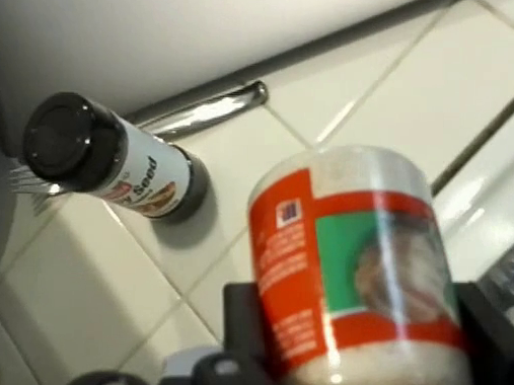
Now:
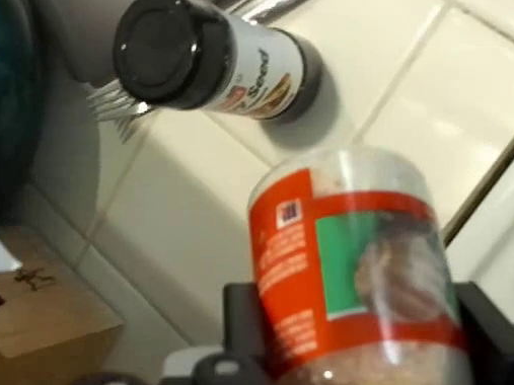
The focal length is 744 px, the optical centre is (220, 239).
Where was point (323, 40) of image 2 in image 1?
[212, 161]
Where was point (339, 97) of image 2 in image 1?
[218, 211]
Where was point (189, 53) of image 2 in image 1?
[82, 144]
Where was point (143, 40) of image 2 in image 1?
[51, 128]
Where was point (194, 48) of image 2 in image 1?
[87, 141]
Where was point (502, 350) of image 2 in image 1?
on the gripper
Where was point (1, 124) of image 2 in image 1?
out of view
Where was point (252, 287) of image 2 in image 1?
on the gripper
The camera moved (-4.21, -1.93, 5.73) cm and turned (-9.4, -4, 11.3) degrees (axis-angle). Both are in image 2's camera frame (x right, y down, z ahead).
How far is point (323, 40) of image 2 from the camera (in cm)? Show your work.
In image 1: (212, 161)
Lens distortion: small
Corrected for the turn = (212, 161) rotated by (9.4, 4, -11.3) degrees = (236, 33)
Parallax in x = 236 - 323 = -87 px
Pixels from centre = 236 - 220 = 16 px
Depth = (focal length × move right - pixels from centre × move ahead) / parallax = (744 × (-4.21) - 16 × 5.73) / (-87) = (-3132.24 - 91.68) / (-87) = -3223.92 / (-87) = 37.1 cm
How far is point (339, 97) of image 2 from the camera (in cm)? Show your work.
In image 1: (218, 211)
Lens distortion: small
Corrected for the turn = (218, 211) rotated by (9.4, 4, -11.3) degrees = (252, 83)
Parallax in x = 252 - 339 = -87 px
Pixels from centre = 252 - 220 = 32 px
Depth = (focal length × move right - pixels from centre × move ahead) / parallax = (744 × (-4.21) - 32 × 5.73) / (-87) = (-3132.24 - 183.36) / (-87) = -3315.6 / (-87) = 38.1 cm
